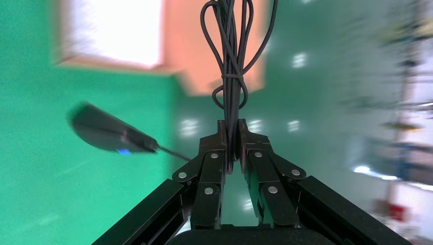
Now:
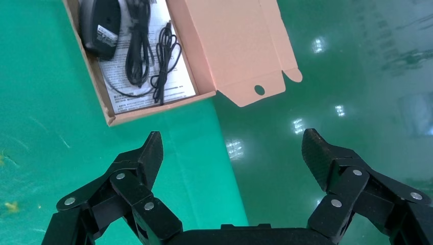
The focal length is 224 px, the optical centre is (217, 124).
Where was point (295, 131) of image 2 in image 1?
hidden
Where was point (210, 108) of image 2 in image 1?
[173, 86]
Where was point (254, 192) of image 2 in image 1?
hidden
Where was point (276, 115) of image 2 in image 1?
hidden
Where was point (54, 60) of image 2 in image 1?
out of view
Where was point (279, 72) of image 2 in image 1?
hidden
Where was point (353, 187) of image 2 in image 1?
on the gripper
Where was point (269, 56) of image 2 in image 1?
hidden
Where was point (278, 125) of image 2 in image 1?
hidden
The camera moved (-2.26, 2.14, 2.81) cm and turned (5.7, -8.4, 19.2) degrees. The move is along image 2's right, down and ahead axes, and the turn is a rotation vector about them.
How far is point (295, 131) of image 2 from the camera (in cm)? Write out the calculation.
In image 1: hidden, so can't triangulate
Estimated depth ≈ 59.5 cm
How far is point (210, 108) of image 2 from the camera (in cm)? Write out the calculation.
In image 1: (173, 86)
Lens distortion: small
Without the rotation = (173, 86) rotated by (-5.7, 8.4, -19.2) degrees = (200, 119)
Disparity in y = 119 - 108 = 11 px
Pixels from centre = 119 - 124 = -5 px
Depth = (focal length * move down - pixels from centre * move ahead) / disparity = (224 * 2.14 - (-5) * 2.81) / 11 = (479.36 - (-14.05)) / 11 = 493.41 / 11 = 44.9 cm
